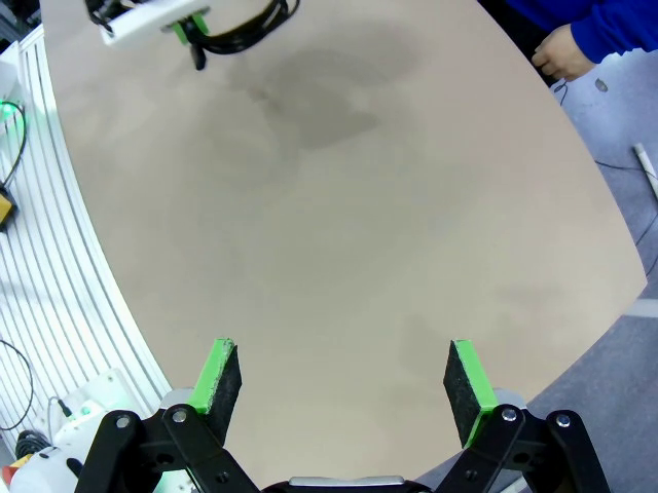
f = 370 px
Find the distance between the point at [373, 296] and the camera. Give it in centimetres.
38.7
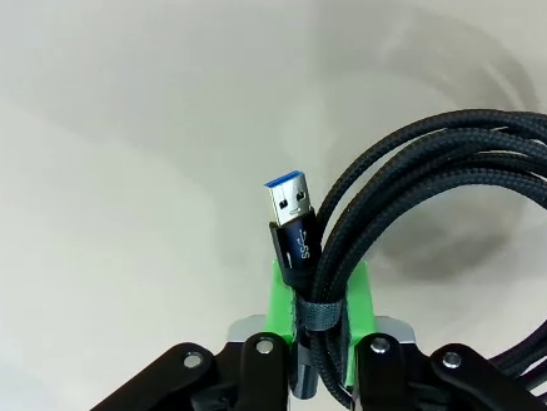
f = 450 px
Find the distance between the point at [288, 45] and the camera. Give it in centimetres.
15.5
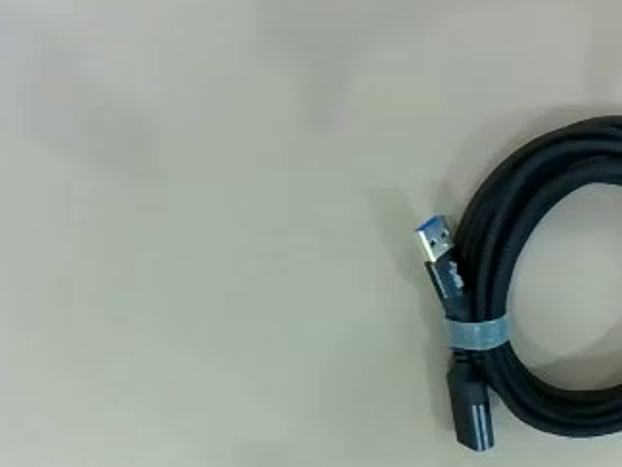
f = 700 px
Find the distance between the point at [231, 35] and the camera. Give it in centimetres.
23.2
